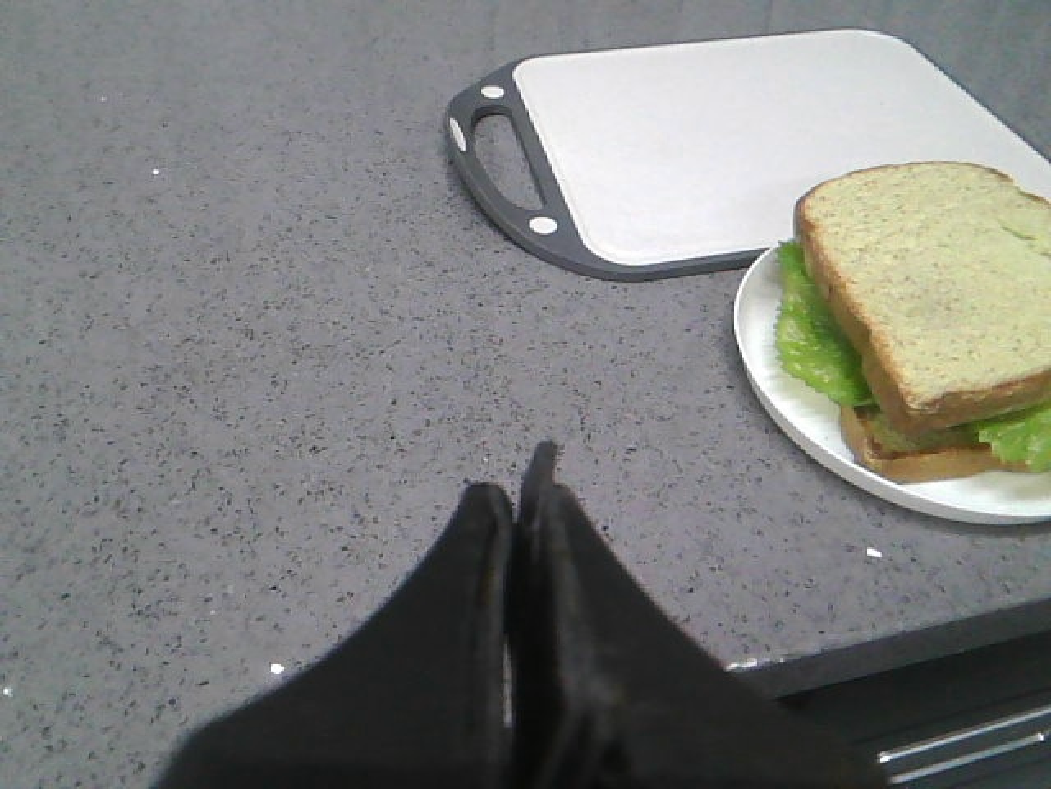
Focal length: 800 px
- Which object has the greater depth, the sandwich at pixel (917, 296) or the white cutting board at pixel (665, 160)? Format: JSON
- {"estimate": "white cutting board"}
